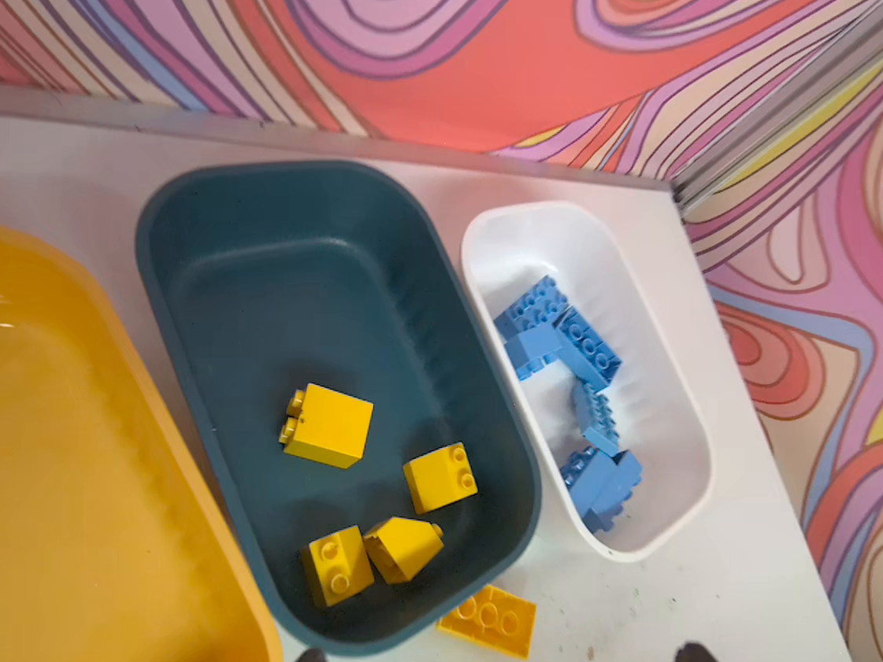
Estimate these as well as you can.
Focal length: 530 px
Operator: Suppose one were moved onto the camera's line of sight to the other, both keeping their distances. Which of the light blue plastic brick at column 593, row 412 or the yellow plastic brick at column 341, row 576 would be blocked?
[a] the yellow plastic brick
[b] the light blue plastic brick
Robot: b
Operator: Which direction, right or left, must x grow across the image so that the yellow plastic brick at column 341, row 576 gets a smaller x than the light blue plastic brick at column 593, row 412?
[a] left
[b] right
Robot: b
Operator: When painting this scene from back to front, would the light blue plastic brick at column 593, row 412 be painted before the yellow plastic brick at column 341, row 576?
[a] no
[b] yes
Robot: b
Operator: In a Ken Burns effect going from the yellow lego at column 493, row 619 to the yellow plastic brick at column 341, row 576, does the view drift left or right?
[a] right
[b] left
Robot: b
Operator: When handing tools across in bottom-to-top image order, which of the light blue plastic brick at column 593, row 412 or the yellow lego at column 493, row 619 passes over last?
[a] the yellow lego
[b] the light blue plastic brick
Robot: b
